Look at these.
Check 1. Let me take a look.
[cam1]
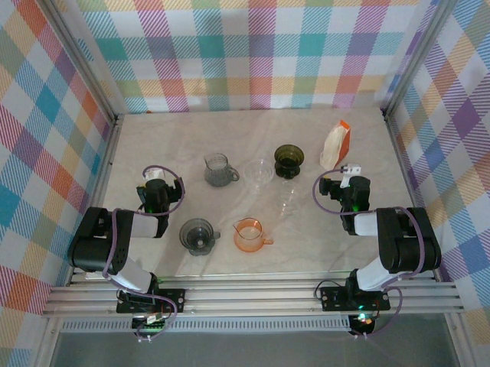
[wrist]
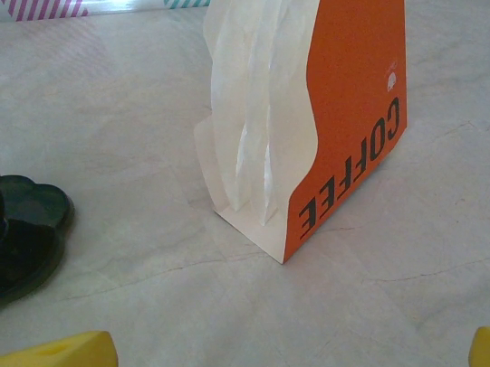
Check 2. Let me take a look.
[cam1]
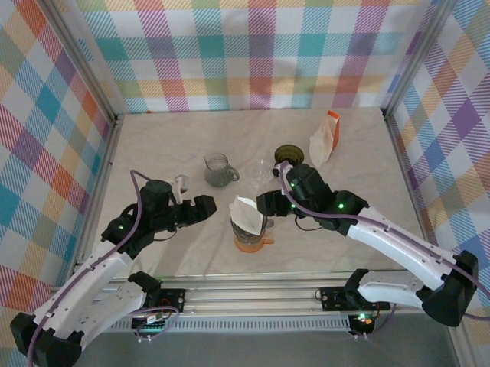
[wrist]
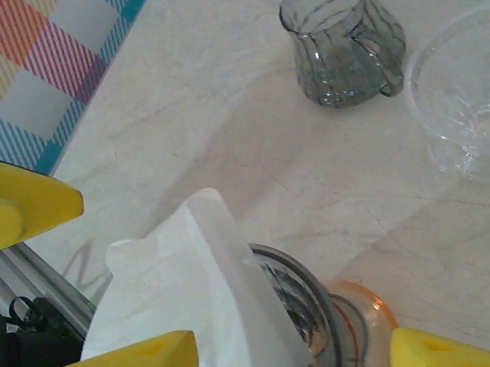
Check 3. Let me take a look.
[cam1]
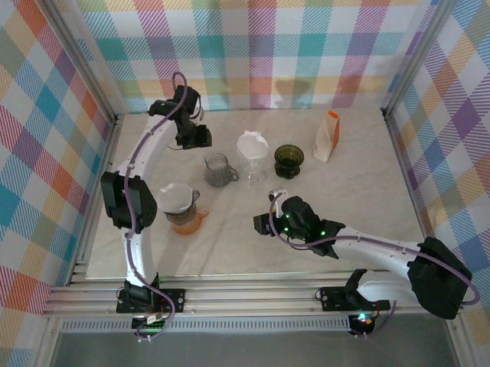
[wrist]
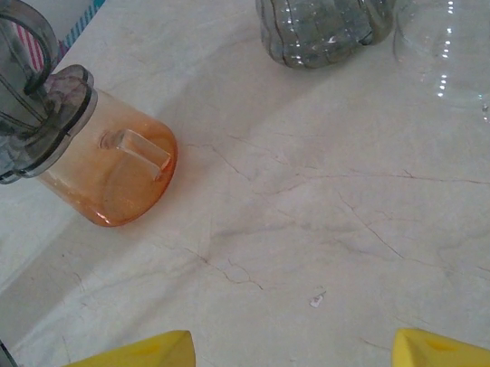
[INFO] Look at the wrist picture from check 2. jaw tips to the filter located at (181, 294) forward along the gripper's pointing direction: 50mm
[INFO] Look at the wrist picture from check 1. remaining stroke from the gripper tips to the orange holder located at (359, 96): 107mm
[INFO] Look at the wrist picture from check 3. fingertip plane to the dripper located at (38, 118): 163mm
